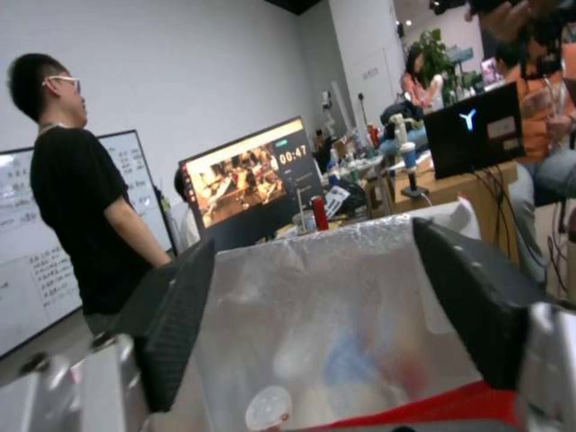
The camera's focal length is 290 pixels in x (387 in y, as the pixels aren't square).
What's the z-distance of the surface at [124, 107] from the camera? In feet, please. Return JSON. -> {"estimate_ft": 8.6}
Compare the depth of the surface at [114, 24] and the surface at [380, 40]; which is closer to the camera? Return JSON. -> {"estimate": "surface at [114, 24]"}
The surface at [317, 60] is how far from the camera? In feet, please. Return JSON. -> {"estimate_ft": 19.3}
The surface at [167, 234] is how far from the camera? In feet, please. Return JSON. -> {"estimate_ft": 9.0}
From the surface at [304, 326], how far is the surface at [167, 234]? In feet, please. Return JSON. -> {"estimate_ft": 8.6}
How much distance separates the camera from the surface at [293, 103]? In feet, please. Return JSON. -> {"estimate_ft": 17.6}
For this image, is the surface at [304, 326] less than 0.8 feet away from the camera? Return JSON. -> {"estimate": false}
